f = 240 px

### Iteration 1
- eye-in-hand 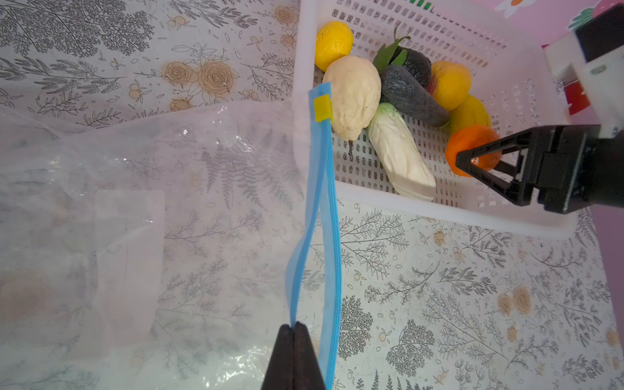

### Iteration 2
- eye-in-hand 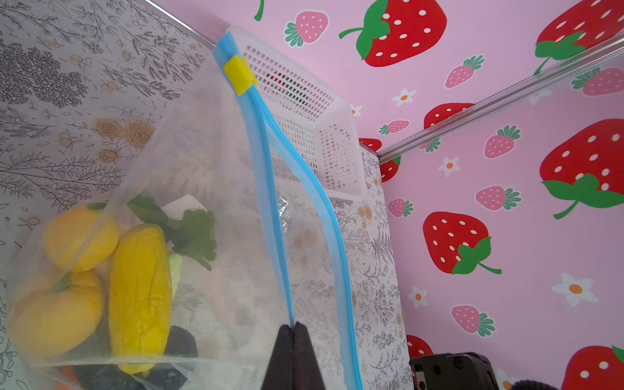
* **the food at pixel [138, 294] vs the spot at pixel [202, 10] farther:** The spot at pixel [202, 10].
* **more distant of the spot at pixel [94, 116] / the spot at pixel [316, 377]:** The spot at pixel [94, 116].
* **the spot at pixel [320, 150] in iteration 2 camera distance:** 65.9 cm.
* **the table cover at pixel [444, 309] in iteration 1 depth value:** 33.8 cm.
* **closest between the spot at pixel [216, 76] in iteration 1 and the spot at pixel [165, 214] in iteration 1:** The spot at pixel [165, 214] in iteration 1.
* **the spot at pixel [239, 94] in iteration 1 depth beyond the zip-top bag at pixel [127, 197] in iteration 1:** 6.8 cm.
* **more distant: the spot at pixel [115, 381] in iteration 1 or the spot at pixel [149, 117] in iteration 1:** The spot at pixel [149, 117] in iteration 1.
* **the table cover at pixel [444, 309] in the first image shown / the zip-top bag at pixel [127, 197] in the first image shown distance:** 40.3 cm.
